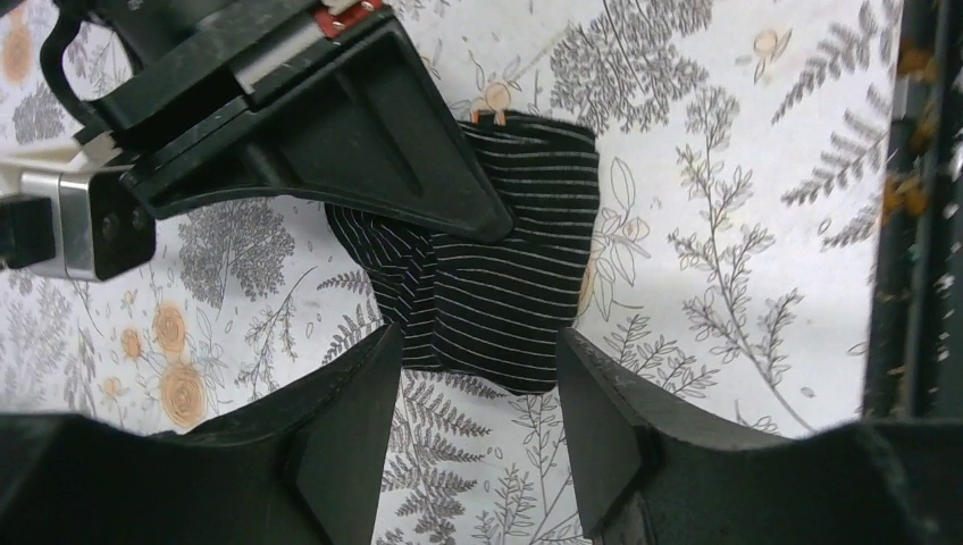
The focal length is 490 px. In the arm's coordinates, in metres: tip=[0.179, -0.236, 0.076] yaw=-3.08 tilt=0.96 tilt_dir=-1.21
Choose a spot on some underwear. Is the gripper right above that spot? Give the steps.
Underwear: at (479, 300)
Where the gripper would land: (527, 327)
Gap right in the image ≈ -0.019 m
Gap up in the image ≈ 0.011 m
Image right, in the arm's axes = (cos(yaw), sin(yaw)) = (cos(-3.08), sin(-3.08)) = (-0.998, -0.062)
Image up, in the arm's axes = (-sin(yaw), cos(yaw)) = (0.062, -0.998)
Move = gap right · image right + gap up · image up = -0.019 · (-0.998, -0.062) + 0.011 · (0.062, -0.998) = (0.020, -0.010) m
New position = tip + move = (0.179, -0.236) + (0.020, -0.010) = (0.199, -0.246) m
Length of the move = √(0.020² + (-0.010)²) = 0.022 m
Lined up (within 0.02 m)? 0.022 ≥ 0.02, so no
